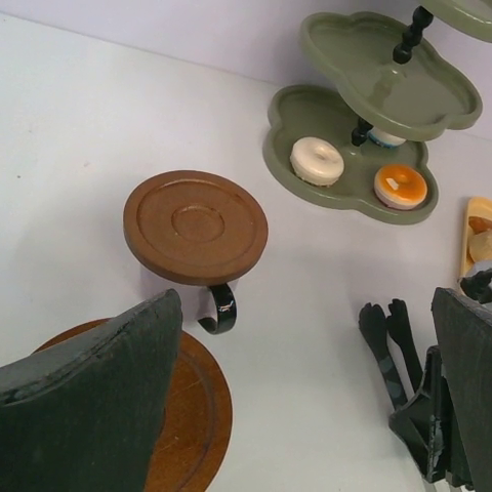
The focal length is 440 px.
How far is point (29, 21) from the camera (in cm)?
58.9
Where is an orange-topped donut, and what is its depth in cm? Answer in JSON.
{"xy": [398, 183], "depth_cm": 57.3}
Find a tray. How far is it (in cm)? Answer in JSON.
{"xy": [308, 113], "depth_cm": 65.0}
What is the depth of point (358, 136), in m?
0.62
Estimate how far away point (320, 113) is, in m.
0.66
